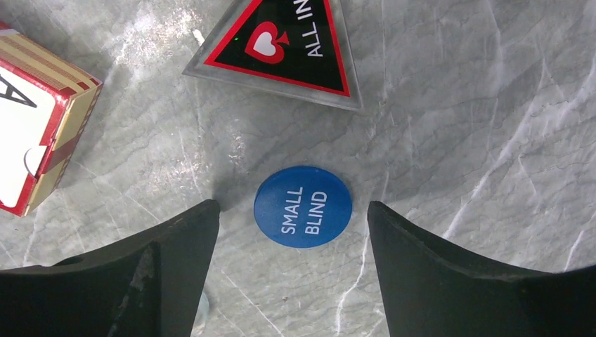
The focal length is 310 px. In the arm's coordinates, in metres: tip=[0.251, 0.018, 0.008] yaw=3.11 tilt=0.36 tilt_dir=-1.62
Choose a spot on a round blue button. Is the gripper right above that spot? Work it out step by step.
Round blue button: pixel (303, 201)
Where the gripper would land: (291, 204)
Gap right in the image ≈ 0.006 m
Gap up in the image ≈ 0.001 m
Image right, in the arm's axes = (cos(yaw), sin(yaw)) = (cos(3.11), sin(3.11)) = (-1.000, 0.032)
Image up, in the arm's axes = (-sin(yaw), cos(yaw)) = (-0.032, -1.000)
Move = gap right × image right + gap up × image up = 0.006 × (-1.000, 0.032) + 0.001 × (-0.032, -1.000) = (-0.006, -0.001) m
Target = tip + move = (0.251, 0.018) + (-0.006, -0.001) = (0.245, 0.017) m
Distance to move = √((-0.006)² + (-0.001)²) = 0.006 m
Lined up (within 0.02 m)? 0.006 < 0.02, so yes
